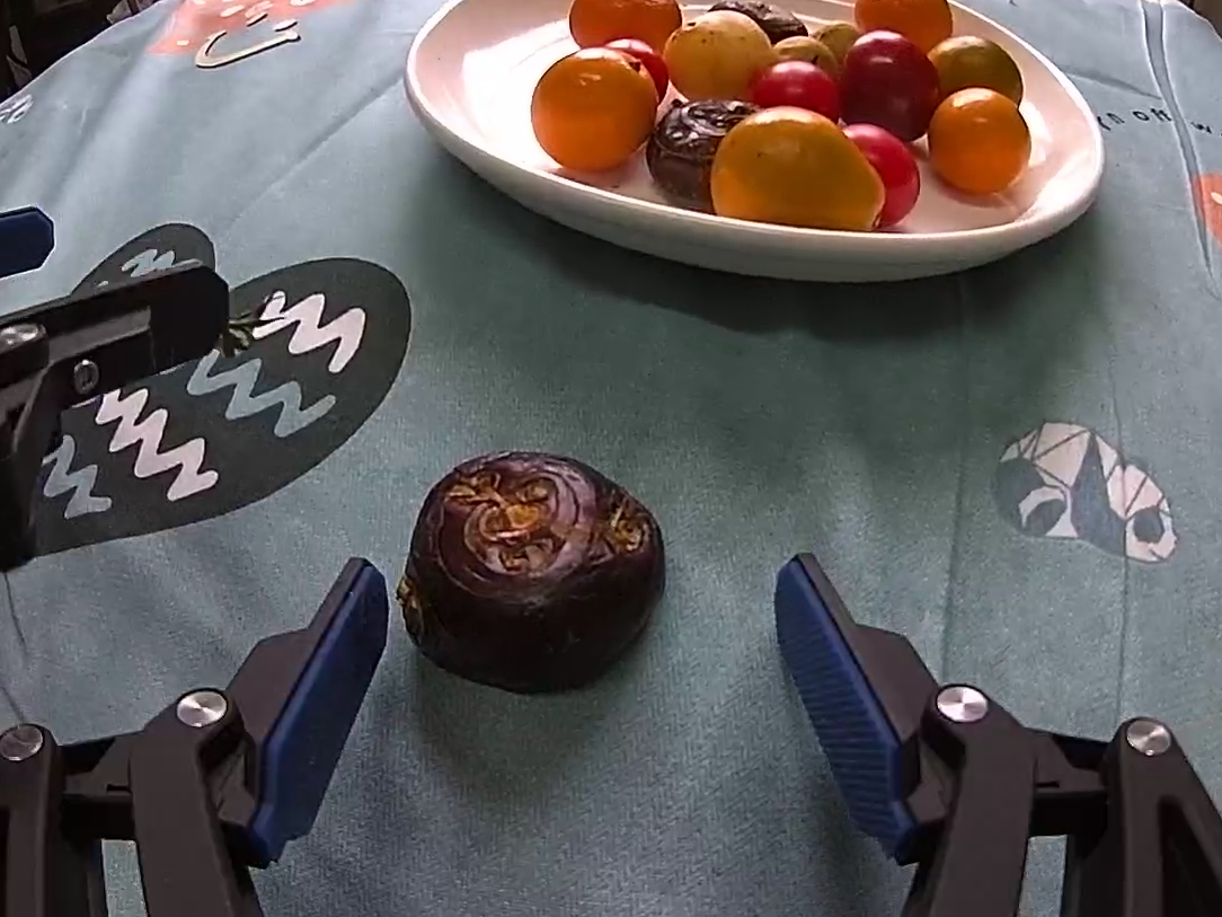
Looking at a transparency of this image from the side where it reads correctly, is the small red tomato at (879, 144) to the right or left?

right

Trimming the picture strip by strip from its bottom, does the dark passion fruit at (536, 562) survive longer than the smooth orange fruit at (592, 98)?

no

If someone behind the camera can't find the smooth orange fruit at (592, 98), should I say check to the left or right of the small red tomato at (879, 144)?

left

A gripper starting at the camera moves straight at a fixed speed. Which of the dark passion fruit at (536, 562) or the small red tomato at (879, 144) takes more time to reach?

the small red tomato

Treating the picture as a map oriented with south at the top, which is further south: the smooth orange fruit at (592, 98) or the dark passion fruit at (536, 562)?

the smooth orange fruit

